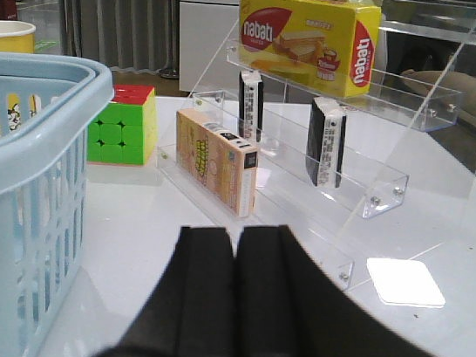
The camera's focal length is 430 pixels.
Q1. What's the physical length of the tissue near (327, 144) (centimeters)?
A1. Roughly 8.3 cm

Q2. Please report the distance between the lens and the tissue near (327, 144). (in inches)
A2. Roughly 15.7 in

